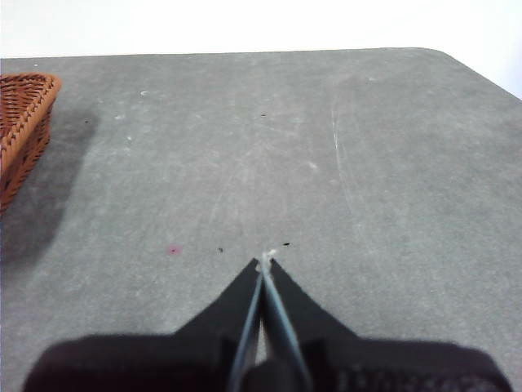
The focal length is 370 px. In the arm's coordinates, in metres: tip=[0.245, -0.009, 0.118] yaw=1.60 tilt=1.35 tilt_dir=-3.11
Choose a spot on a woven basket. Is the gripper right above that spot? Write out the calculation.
Woven basket: at (22, 119)
Going straight down, the gripper lands: below the image
Offset right in the image ≈ -0.218 m
Offset up in the image ≈ 0.214 m
Image right, in the arm's axes = (cos(yaw), sin(yaw)) = (cos(1.60), sin(1.60)) = (-0.029, 1.000)
Image up, in the arm's axes = (-sin(yaw), cos(yaw)) = (-1.000, -0.029)
Move = offset right · image right + offset up · image up = -0.218 · (-0.029, 1.000) + 0.214 · (-1.000, -0.029) = (-0.208, -0.224) m
Goal = tip + move = (0.245, -0.009) + (-0.208, -0.224) = (0.037, -0.233) m
Length of the move = √((-0.208)² + (-0.224)²) = 0.306 m
Lined up (within 0.02 m)? 0.306 ≥ 0.02, so no
